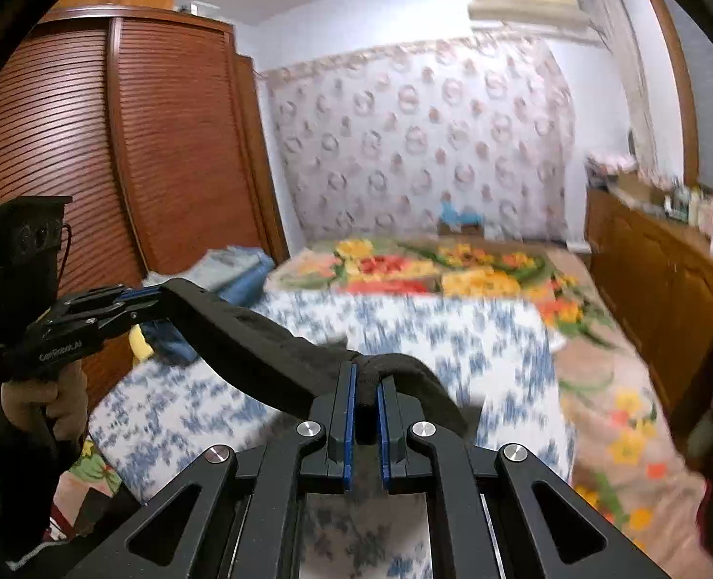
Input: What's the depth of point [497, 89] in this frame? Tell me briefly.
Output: The camera is 1.54 meters from point [497, 89].
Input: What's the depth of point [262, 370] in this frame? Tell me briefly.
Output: The camera is 0.14 meters from point [262, 370].
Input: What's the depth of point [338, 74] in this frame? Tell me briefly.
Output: The camera is 1.83 meters from point [338, 74].
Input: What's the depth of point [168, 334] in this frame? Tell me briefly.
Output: The camera is 0.46 meters from point [168, 334].
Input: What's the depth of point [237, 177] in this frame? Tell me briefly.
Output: The camera is 1.30 meters from point [237, 177].
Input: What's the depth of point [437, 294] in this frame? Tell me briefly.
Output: The camera is 1.07 meters from point [437, 294].
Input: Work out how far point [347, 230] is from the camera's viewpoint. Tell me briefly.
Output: 2.44 meters from the camera.
